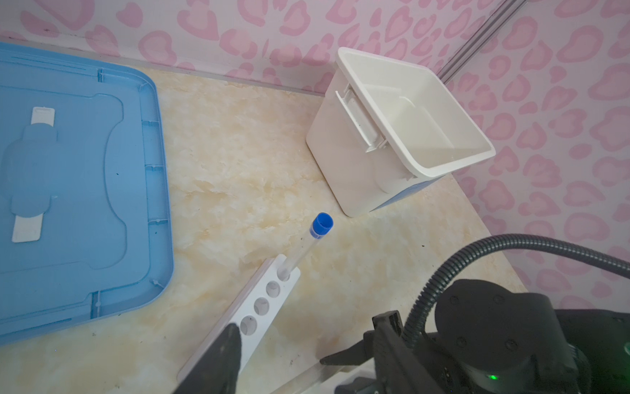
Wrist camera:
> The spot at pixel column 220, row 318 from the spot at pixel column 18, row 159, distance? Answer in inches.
10.7 inches
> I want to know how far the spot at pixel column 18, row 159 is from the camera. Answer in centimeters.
24.8 centimeters
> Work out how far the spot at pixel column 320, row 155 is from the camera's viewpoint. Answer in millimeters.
467 millimeters
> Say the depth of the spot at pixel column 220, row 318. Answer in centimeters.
27.6 centimeters
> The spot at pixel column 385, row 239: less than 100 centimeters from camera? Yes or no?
yes
